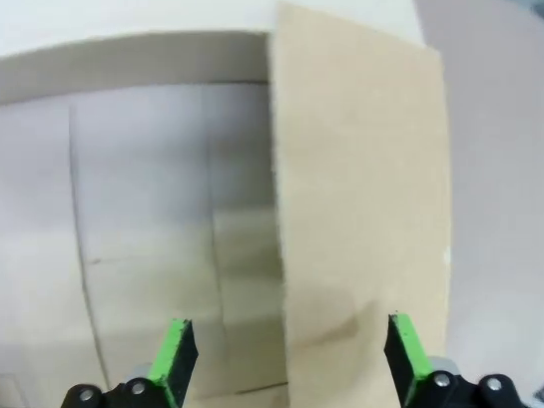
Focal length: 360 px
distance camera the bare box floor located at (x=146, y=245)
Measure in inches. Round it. The depth at the bare box floor located at (x=146, y=245) is 10 inches.
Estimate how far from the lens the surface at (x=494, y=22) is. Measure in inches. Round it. Relative to the camera, the surface at (x=494, y=22) sits at a depth of 13 inches.
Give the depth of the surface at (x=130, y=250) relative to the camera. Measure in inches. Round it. The surface at (x=130, y=250) is at a depth of 10 inches.
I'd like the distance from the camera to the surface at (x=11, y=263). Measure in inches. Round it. The camera sees the surface at (x=11, y=263) at a depth of 9 inches.
